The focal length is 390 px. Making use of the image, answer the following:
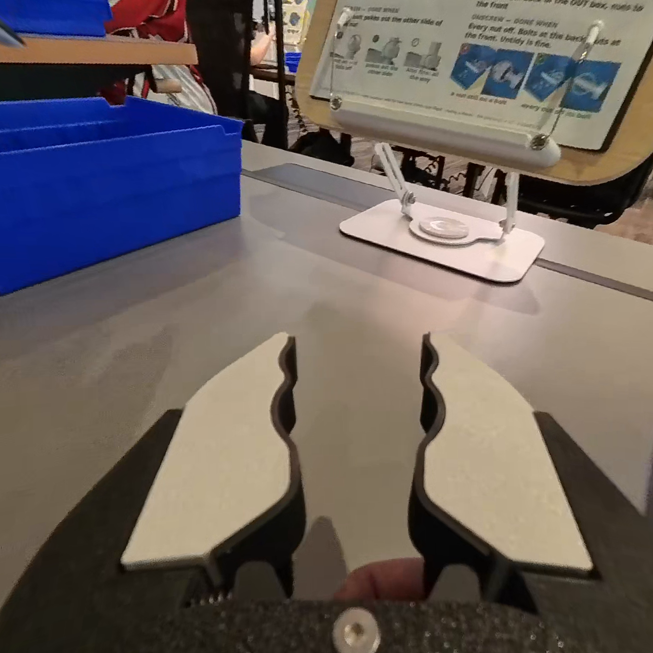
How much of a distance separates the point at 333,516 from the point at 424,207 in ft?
1.59

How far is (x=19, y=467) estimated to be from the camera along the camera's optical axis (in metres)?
0.21

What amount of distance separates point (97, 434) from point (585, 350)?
0.35 m

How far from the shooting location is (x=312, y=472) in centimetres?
20.6

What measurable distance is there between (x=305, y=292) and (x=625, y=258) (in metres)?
0.40

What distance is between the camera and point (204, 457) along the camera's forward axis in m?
0.08

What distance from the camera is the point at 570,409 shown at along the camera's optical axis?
24.5cm

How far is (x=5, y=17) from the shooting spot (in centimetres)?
76.5

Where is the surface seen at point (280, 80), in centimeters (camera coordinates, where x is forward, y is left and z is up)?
(129.4, 12.6, 73.7)

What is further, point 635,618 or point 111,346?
point 111,346

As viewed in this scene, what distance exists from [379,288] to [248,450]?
0.31 meters

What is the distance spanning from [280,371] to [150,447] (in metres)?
0.04

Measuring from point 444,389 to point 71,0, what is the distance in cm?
106.8

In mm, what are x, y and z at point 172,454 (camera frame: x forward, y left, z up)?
(80, 31, -27)

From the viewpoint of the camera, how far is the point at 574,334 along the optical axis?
318mm

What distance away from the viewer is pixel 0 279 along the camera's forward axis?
34.0 centimetres

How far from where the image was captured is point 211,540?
2.45 inches

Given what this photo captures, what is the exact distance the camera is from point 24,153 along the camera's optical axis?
0.32 meters

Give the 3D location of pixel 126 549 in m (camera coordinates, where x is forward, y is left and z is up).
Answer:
(0.062, 0.032, -0.036)
